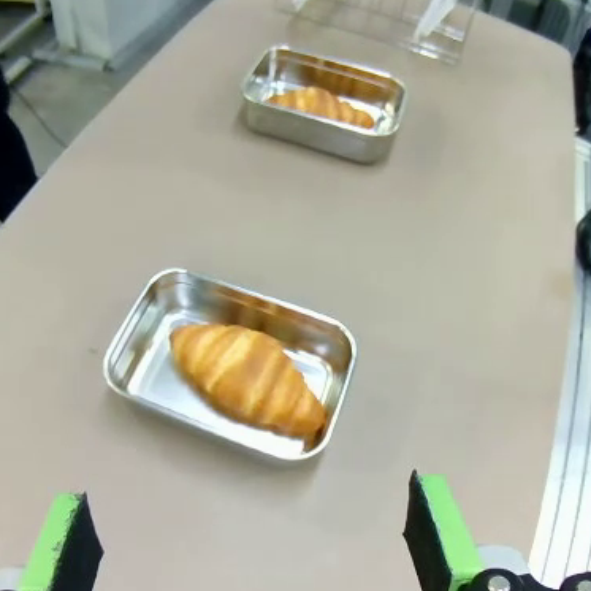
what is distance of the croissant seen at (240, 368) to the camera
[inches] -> 18.1 inches
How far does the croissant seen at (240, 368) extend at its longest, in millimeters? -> 131 millimeters
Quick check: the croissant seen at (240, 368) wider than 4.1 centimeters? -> Yes
